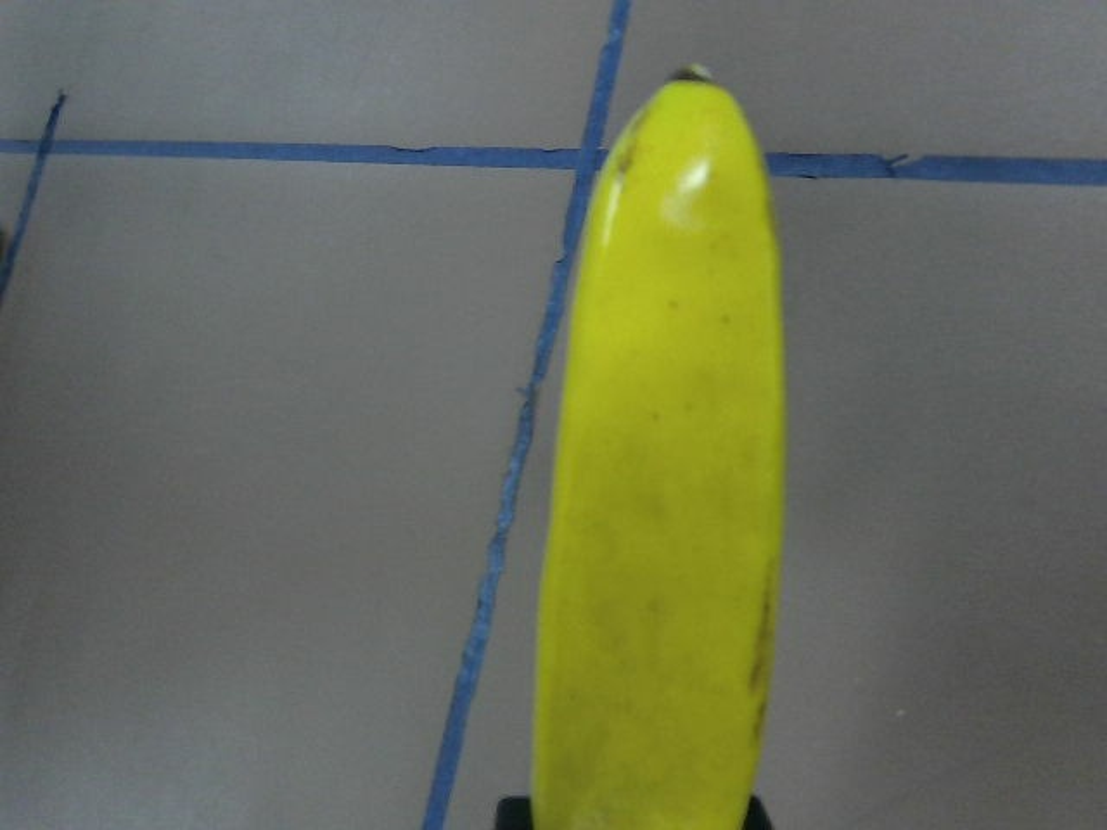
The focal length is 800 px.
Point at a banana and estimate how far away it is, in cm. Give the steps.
Position in the image: (666, 510)
Edges: (557, 444), (782, 461)
Size in the image = sqrt((782 - 557)^2 + (461 - 444)^2) = 226 px
Actual size ≈ 3.2 cm
Distance = focal length * actual size / size in the image = 800 * 3.2 / 226 = 11.3 cm
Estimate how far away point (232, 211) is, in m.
0.448
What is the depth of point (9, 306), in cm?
51.5
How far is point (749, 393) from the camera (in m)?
0.109
